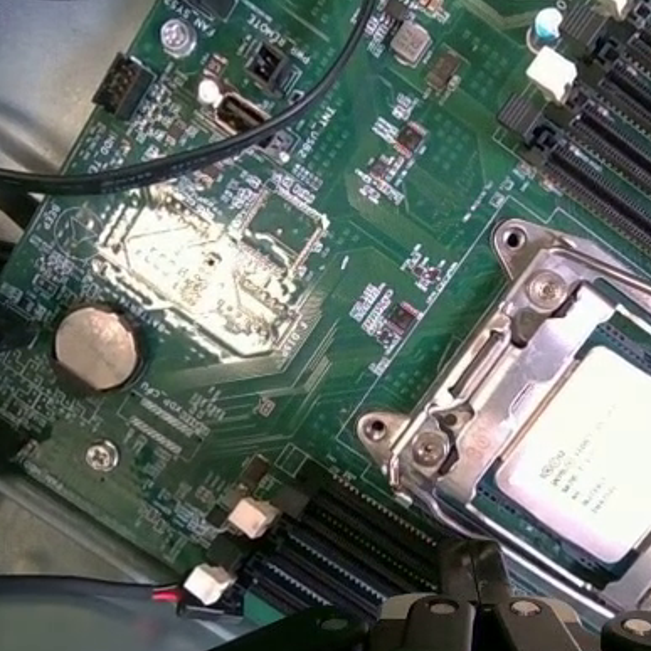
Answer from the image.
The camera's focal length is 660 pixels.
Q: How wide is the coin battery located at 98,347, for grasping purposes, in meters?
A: 0.022
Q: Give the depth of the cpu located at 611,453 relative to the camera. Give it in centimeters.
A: 15.3
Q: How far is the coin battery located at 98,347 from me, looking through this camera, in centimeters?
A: 15.7
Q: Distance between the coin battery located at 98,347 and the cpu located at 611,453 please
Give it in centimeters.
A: 12.4
